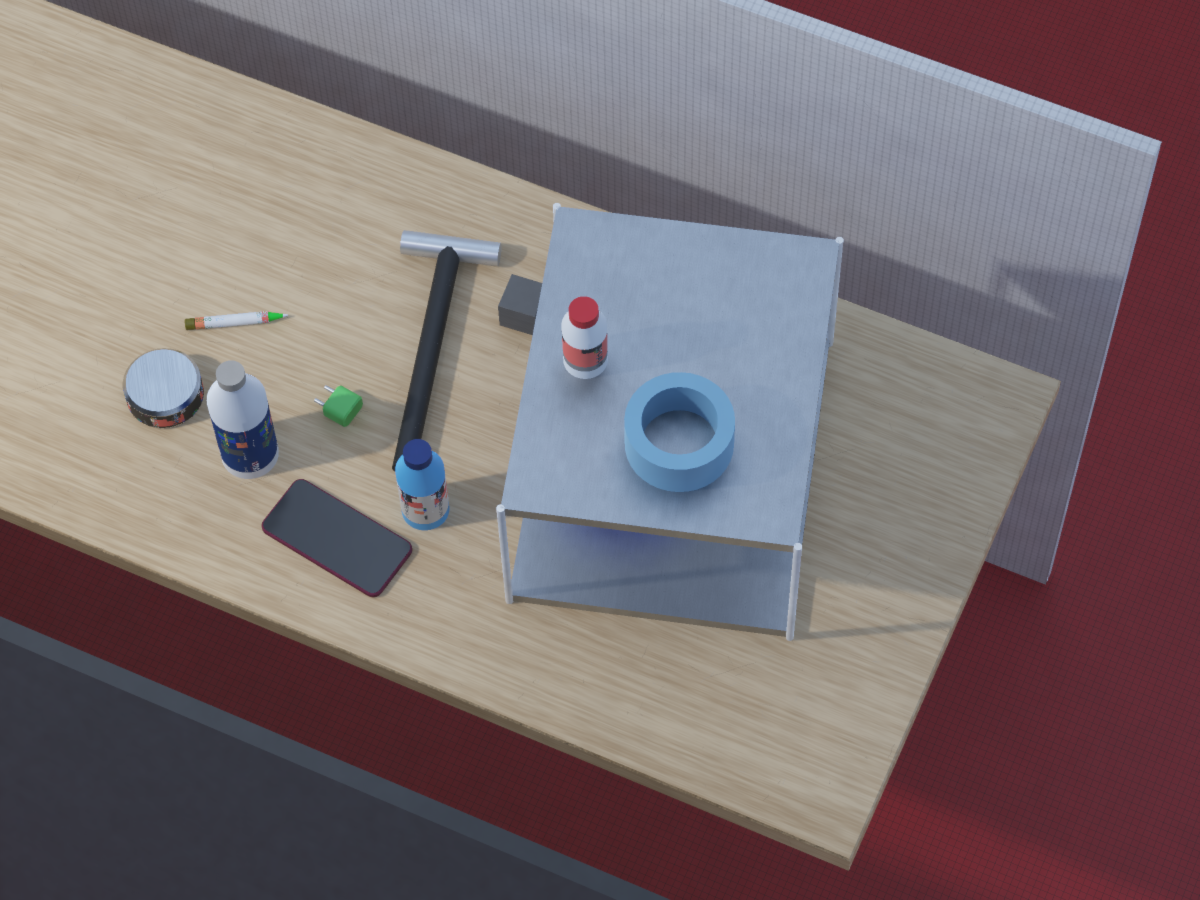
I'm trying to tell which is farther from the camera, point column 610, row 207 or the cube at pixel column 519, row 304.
point column 610, row 207
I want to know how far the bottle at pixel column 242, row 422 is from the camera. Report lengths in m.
3.25
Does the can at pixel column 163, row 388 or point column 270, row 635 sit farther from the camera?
point column 270, row 635
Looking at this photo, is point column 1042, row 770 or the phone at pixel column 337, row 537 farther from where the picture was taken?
point column 1042, row 770
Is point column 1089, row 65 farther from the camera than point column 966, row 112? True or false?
True.
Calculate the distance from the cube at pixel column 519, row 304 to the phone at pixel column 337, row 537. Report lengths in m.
0.33
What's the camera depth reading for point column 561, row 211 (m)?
3.26
